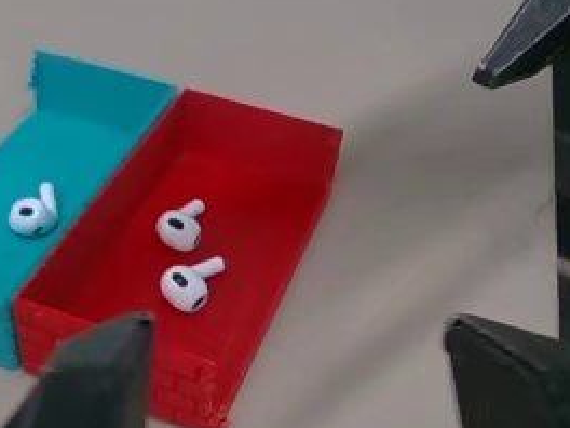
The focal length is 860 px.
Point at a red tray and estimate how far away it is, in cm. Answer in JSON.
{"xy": [258, 167], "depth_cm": 36.7}
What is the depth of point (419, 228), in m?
0.351
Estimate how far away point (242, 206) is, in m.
0.351
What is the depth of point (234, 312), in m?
0.305
